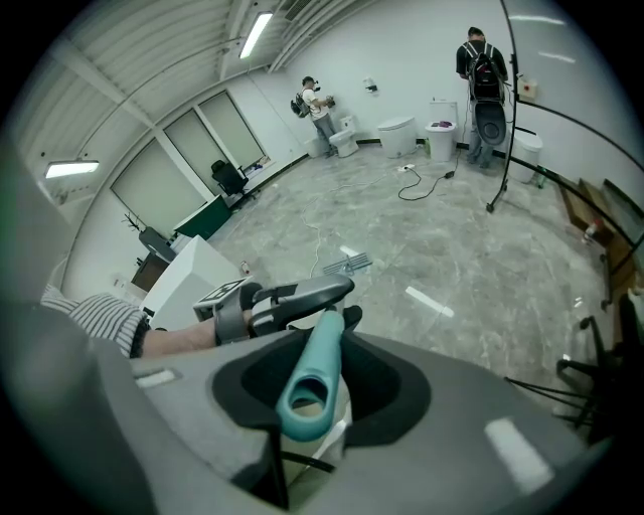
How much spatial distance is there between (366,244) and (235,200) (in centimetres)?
342.5

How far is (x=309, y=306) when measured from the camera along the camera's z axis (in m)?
0.16

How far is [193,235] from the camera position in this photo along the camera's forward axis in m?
2.61

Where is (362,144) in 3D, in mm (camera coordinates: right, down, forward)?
(873, -2480, 2854)

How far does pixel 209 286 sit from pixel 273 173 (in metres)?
3.68

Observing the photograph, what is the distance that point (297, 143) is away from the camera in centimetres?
349.4

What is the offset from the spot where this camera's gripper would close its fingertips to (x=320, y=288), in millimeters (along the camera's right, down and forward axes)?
(4, -19, 55)

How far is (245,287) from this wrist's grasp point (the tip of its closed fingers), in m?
0.12

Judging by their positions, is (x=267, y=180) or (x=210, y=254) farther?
(x=267, y=180)

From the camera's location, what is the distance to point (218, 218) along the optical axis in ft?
9.24

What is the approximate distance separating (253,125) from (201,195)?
6.851 feet

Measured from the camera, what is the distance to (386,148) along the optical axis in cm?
183.0

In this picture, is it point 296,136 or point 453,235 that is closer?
point 453,235

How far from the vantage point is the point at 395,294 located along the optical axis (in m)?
0.79

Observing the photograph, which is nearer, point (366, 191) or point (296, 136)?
point (366, 191)

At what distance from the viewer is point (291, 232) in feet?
5.19

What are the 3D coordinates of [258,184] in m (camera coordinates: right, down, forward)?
(-1.649, -1.827, 3.473)

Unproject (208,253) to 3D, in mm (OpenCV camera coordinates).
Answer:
(-1001, -22, 1148)

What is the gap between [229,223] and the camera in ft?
8.97

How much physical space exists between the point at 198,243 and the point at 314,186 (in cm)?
170.9

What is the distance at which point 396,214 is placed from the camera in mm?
1158

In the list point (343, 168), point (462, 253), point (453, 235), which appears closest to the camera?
point (462, 253)

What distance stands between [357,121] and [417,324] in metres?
3.37

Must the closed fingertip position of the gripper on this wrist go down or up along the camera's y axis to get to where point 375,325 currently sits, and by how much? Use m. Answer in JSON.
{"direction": "down", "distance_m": 0.308}

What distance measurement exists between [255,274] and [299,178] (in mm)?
2127

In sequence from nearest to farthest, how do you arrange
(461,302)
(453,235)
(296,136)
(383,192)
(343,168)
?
(461,302) → (453,235) → (383,192) → (343,168) → (296,136)

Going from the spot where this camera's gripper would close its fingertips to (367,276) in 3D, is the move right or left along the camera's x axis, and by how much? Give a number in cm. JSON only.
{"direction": "right", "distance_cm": 28.8}
